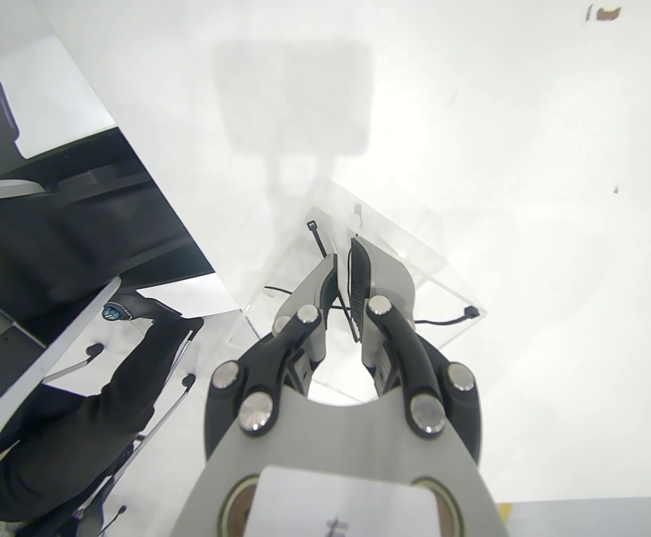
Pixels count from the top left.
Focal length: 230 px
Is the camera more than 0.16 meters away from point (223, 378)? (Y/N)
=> N.
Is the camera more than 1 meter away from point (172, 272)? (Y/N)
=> N.
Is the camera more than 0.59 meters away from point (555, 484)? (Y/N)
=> N.
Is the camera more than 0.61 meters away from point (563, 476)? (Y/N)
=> N.
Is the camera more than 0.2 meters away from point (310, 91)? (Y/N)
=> N.
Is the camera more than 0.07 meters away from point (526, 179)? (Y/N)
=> Y.
